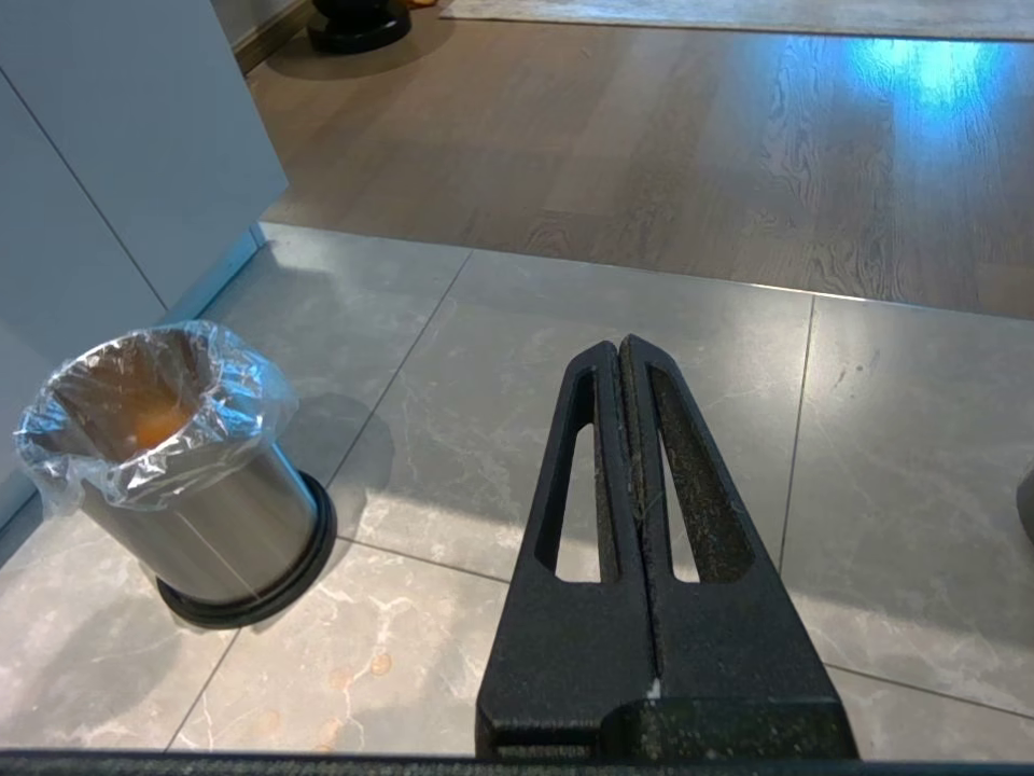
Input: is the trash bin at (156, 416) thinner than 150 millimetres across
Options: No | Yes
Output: No
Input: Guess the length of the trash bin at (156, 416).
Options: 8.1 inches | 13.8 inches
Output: 13.8 inches
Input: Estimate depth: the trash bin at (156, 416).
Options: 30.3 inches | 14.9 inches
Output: 30.3 inches
